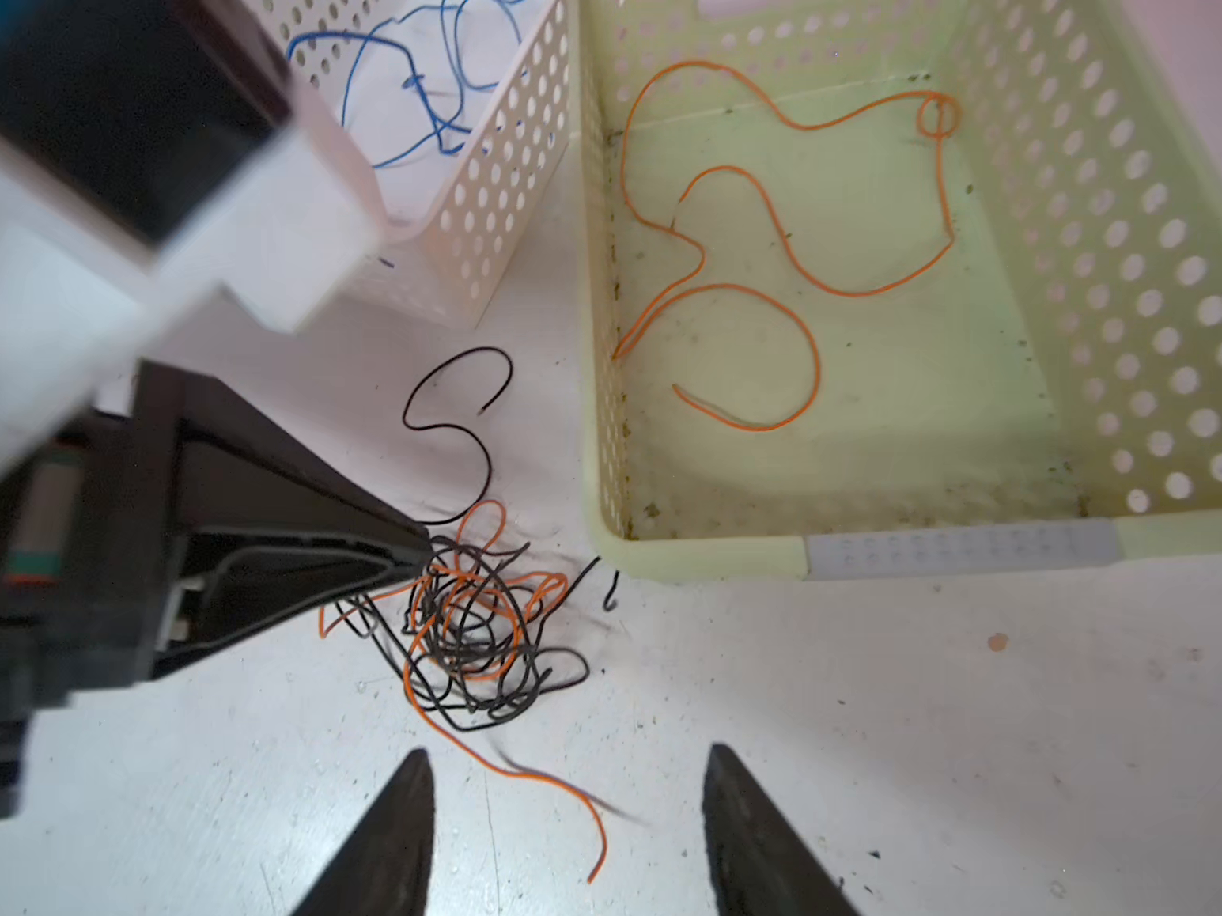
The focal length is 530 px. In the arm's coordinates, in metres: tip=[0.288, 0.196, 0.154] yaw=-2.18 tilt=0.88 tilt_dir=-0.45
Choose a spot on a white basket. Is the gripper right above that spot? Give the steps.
White basket: at (496, 206)
Where the gripper would land: (619, 738)
Offset right in the picture ≈ -0.048 m
Offset up in the picture ≈ 0.237 m
Picture right, in the arm's axes = (cos(yaw), sin(yaw)) = (cos(-2.18), sin(-2.18)) = (-0.572, -0.820)
Picture up, in the arm's axes = (-sin(yaw), cos(yaw)) = (0.820, -0.572)
Move = offset right × picture right + offset up × picture up = -0.048 × (-0.572, -0.820) + 0.237 × (0.820, -0.572) = (0.222, -0.096) m
Target = tip + move = (0.288, 0.196) + (0.222, -0.096) = (0.510, 0.100) m
Distance to move = √(0.222² + (-0.096)²) = 0.242 m
Lined up (within 0.02 m)? 0.242 ≥ 0.02, so no
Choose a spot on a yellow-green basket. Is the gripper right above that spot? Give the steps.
Yellow-green basket: at (1146, 246)
Where the gripper would land: (619, 738)
Offset right in the picture ≈ 0.202 m
Offset up in the picture ≈ 0.153 m
Picture right, in the arm's axes = (cos(yaw), sin(yaw)) = (cos(-2.18), sin(-2.18)) = (-0.572, -0.820)
Picture up, in the arm's axes = (-sin(yaw), cos(yaw)) = (0.820, -0.572)
Move = offset right × picture right + offset up × picture up = 0.202 × (-0.572, -0.820) + 0.153 × (0.820, -0.572) = (0.010, -0.253) m
Target = tip + move = (0.288, 0.196) + (0.010, -0.253) = (0.298, -0.057) m
Distance to move = √(0.010² + (-0.253)²) = 0.253 m
Lined up (within 0.02 m)? 0.253 ≥ 0.02, so no
